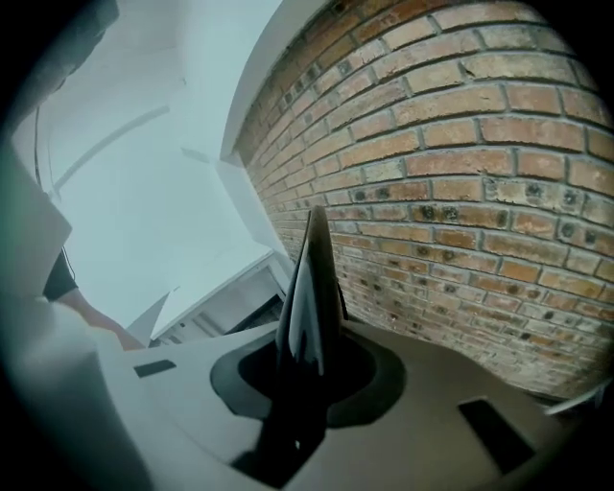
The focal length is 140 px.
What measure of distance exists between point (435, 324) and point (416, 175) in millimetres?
549

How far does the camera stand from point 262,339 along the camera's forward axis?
0.254ft

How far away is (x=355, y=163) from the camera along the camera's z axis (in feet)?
1.202

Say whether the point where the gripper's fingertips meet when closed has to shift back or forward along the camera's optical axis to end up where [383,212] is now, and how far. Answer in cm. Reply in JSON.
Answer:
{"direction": "forward", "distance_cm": 28.3}

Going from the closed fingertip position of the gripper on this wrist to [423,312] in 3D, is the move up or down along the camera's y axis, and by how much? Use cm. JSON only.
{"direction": "down", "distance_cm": 18.9}

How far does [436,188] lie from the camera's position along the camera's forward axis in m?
0.247

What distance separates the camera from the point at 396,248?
0.417 m

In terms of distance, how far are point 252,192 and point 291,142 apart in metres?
0.664

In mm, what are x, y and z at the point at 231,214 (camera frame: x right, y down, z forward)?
(-602, -268, 1007)

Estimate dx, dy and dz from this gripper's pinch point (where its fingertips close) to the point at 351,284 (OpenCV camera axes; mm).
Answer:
(224, 132, 630)

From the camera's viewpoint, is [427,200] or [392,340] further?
[427,200]

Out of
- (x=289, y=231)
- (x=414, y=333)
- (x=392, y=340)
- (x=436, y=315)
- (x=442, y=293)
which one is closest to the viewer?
(x=392, y=340)

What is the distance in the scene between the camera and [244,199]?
1019 mm

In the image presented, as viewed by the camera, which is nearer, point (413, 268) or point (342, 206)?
point (413, 268)

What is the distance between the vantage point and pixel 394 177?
12.16 inches

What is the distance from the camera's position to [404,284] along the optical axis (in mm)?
463

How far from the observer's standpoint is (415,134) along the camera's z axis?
8.48 inches

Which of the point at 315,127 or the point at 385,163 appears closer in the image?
the point at 385,163

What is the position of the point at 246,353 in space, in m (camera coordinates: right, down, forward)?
(-0.034, 0.054, 0.062)

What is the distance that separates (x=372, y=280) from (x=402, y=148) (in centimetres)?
49.8

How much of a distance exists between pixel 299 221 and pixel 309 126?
47.0 centimetres

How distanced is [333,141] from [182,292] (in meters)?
1.129

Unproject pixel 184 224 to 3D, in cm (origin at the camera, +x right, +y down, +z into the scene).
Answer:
(-91.2, -17.8, 84.5)

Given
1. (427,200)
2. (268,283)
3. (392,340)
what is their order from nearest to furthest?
(392,340)
(427,200)
(268,283)

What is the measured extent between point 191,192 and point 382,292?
4.419ft

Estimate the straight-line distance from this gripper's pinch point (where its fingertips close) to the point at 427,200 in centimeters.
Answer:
37.1

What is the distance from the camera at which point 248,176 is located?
0.992m
